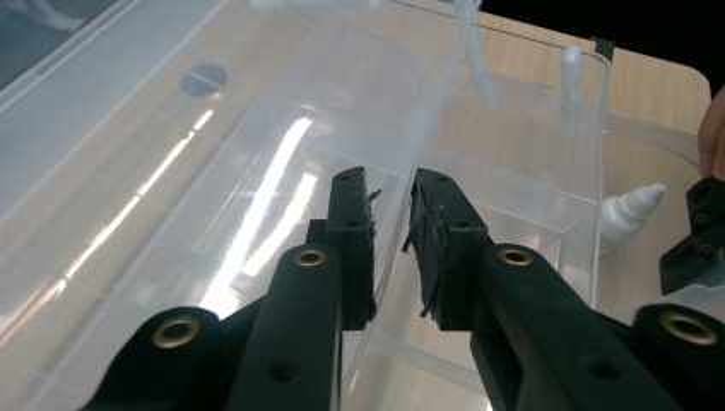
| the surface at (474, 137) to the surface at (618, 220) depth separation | 0.104 meters. |
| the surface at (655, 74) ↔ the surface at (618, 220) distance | 0.274 meters. |
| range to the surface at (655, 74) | 0.419 meters. |
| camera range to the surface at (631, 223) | 0.254 meters. |
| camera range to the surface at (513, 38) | 0.447 meters. |
